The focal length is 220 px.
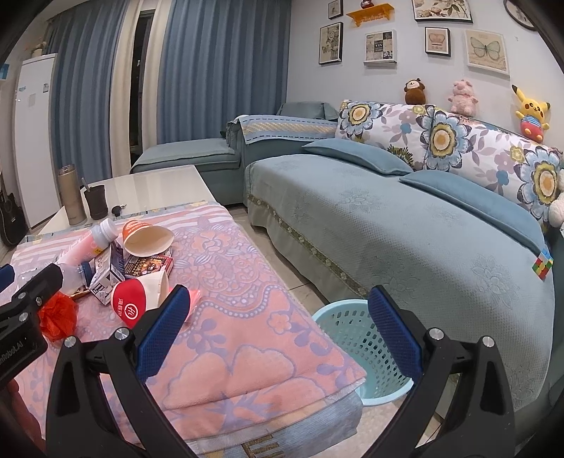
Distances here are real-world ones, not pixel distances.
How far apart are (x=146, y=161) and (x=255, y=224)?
2.623ft

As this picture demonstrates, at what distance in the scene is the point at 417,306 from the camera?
1.404 feet

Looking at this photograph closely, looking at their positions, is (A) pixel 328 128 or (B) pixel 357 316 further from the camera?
(A) pixel 328 128

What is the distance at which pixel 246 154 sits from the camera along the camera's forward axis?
1.21 metres

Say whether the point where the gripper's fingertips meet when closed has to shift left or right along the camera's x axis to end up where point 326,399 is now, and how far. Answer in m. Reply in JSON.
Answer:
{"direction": "right", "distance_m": 0.045}

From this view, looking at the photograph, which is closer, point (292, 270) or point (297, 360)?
point (297, 360)

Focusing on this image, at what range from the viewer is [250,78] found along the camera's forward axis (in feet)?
6.63

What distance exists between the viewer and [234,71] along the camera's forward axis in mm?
1906

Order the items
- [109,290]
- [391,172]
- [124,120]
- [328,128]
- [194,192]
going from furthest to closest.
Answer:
[124,120], [328,128], [391,172], [194,192], [109,290]

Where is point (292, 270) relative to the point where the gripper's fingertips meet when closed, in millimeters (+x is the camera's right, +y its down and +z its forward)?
(49, 153, 853)

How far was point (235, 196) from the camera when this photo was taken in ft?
4.92

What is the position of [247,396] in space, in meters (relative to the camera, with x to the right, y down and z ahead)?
(-0.034, 0.164, 0.165)

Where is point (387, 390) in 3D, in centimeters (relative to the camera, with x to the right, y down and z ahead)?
(24.5, 37.4, 35.2)

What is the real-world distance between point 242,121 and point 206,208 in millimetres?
819

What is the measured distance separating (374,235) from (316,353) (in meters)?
0.39

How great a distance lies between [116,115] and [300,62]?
6.810ft

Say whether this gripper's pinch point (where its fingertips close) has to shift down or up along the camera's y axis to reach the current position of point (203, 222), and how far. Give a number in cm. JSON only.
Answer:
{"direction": "up", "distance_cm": 5.0}

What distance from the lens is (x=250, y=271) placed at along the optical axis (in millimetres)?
344

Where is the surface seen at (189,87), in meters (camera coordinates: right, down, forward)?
(-0.979, -1.499, 1.799)

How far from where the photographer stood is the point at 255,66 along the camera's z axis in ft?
6.57

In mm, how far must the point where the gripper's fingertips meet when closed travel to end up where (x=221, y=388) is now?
144

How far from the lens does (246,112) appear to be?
2.21 m

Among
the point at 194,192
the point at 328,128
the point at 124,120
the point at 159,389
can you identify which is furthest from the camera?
the point at 124,120

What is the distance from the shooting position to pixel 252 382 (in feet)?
0.59

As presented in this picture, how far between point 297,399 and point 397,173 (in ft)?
3.19

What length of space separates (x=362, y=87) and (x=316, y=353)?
5.957 feet

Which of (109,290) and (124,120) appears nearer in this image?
(109,290)
